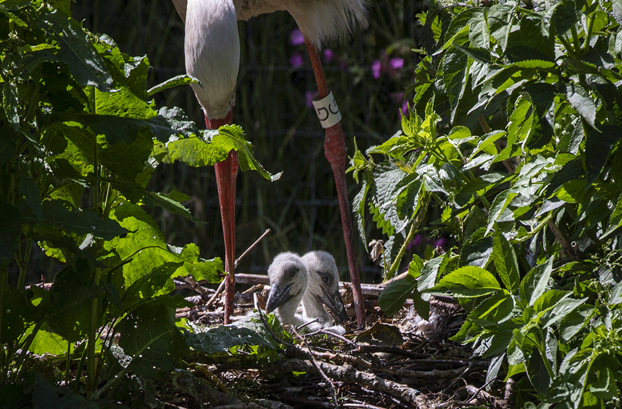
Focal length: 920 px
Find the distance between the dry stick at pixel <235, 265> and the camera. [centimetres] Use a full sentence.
The camera sees the dry stick at pixel <235, 265> at a depth of 118.4 cm.
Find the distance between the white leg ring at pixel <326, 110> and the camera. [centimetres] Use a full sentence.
The camera sees the white leg ring at pixel <326, 110> at a depth of 126.9 cm.
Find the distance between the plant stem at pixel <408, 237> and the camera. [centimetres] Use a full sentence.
The camera sees the plant stem at pixel <408, 237> at a depth of 100.2 cm.
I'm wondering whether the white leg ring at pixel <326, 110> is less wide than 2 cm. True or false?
False.
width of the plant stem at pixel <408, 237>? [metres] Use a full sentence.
The real-world width of the plant stem at pixel <408, 237> is close to 0.006 m.
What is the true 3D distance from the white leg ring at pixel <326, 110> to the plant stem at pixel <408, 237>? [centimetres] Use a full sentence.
The Euclidean distance from the white leg ring at pixel <326, 110> to the plant stem at pixel <408, 237> measures 32.5 cm.
